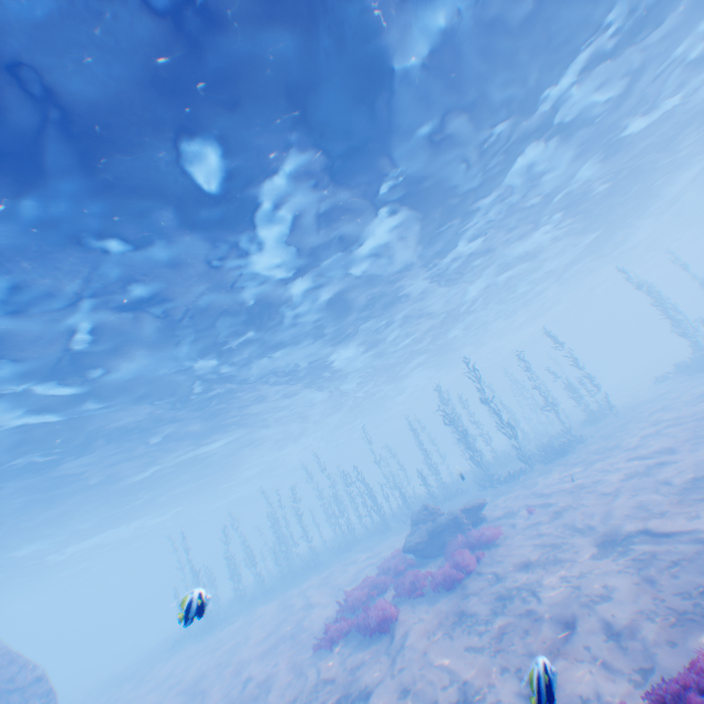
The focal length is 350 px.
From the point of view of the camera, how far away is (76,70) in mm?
6461

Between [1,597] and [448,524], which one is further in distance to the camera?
[1,597]

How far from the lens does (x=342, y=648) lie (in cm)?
1107

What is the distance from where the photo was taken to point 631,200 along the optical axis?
1061 inches

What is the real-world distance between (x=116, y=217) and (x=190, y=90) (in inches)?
149

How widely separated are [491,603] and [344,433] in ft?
179

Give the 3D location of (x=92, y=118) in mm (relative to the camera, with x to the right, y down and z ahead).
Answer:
(-5278, -4763, 7172)

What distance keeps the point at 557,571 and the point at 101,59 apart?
14810 millimetres

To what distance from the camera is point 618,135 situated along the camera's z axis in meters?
17.6

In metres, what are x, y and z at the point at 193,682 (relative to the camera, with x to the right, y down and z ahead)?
(-7.17, 14.91, 15.88)

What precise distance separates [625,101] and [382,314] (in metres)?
15.2

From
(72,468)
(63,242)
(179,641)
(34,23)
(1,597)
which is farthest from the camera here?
(1,597)

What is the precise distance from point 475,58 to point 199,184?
8610 millimetres

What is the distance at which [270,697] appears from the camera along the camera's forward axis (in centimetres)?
1039

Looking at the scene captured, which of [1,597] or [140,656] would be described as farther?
[1,597]

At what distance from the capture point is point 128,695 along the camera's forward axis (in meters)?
19.9

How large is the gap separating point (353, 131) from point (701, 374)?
2689 centimetres

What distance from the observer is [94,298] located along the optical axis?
1111 centimetres

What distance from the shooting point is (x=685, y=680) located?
405 cm

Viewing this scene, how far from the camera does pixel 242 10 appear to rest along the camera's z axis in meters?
6.82

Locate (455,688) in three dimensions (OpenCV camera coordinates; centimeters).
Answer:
(198, 640, 670)

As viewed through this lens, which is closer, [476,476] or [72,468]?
[72,468]

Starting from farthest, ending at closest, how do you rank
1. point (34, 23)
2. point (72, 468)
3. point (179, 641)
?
point (179, 641), point (72, 468), point (34, 23)
